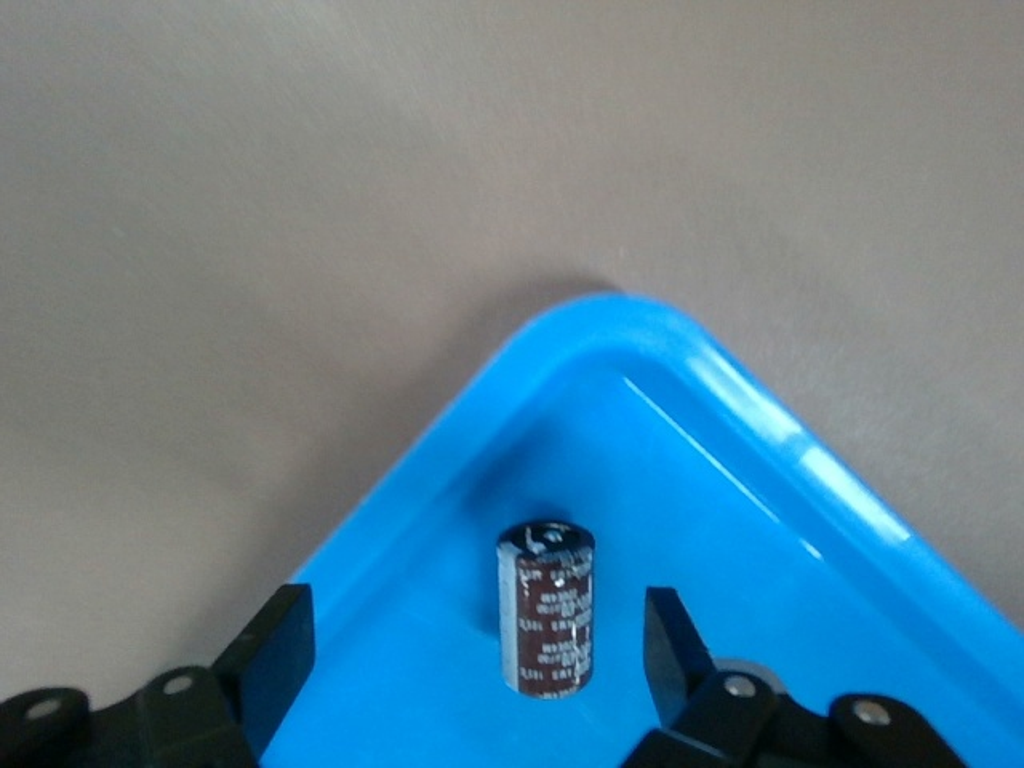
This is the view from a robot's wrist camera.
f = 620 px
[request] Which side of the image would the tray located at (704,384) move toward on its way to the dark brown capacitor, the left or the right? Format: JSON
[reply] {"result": "left"}
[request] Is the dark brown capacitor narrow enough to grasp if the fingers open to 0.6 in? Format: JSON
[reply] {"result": false}
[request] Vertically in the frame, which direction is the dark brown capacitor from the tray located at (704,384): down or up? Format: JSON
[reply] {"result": "down"}
